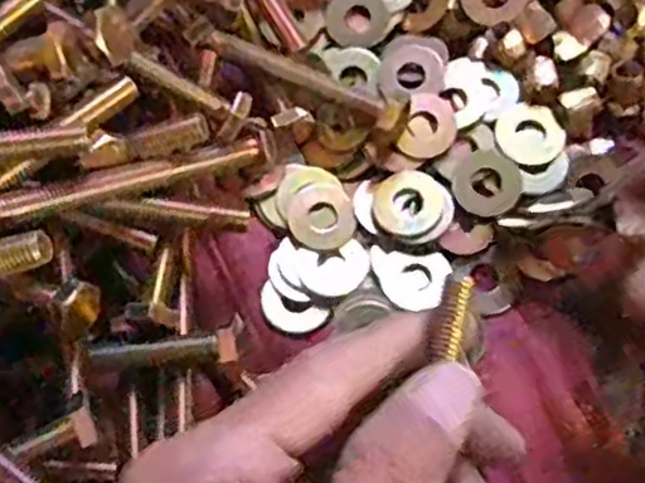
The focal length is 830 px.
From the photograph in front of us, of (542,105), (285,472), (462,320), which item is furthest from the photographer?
(542,105)

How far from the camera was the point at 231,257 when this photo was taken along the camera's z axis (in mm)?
293

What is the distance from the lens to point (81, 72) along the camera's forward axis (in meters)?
0.246

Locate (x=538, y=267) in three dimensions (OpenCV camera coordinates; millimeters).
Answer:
(76, 9, 292)

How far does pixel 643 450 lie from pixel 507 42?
0.150 meters

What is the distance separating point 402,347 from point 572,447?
10.0cm

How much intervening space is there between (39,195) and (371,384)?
10.8 centimetres

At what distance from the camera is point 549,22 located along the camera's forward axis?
303 mm

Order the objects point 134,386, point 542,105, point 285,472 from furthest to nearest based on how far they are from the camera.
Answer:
point 542,105
point 134,386
point 285,472

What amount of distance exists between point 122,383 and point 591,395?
0.515 ft

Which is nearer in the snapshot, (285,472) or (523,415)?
(285,472)

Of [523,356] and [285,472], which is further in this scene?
[523,356]

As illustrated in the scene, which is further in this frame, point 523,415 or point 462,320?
point 523,415

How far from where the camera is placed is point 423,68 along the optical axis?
0.304 meters

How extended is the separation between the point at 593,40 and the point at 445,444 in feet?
0.576

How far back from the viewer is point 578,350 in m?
0.286

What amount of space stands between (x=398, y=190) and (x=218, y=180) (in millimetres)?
66

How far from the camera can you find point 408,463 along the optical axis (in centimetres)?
19.2

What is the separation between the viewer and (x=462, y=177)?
296 mm

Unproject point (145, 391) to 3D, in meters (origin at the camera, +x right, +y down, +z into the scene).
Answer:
(-0.059, 0.050, 0.272)

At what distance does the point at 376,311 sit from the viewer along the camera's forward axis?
0.281 meters

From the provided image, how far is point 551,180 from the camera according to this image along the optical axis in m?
0.294

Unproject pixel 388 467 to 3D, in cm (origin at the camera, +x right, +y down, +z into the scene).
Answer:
(1.5, 5.1, 18.8)
